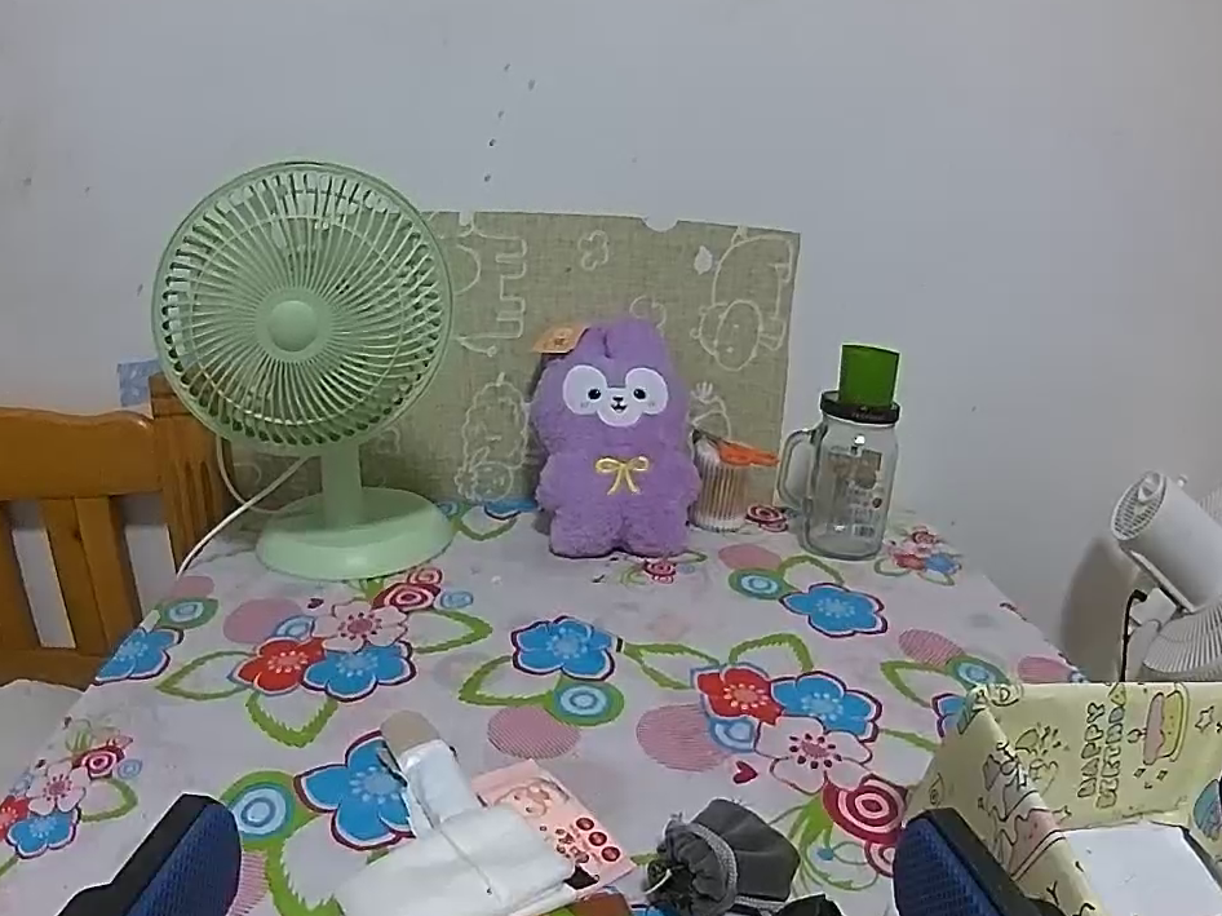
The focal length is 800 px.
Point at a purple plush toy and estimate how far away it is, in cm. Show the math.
Pixel: (607, 405)
Edges: (544, 443), (689, 433)
Span in pixels = √((689 - 544)² + (443 - 433)²) = 145 px
Physical span ≈ 12.6 cm
Distance = focal length × physical span / span in pixels = 800 × 12.6 / 145 = 69.5 cm
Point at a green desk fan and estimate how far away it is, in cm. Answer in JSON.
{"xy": [299, 288], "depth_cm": 48.2}
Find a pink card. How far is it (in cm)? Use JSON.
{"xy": [522, 783], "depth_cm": 39.5}
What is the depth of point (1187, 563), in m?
0.67
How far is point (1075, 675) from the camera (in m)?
0.51
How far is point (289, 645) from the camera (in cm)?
52.5
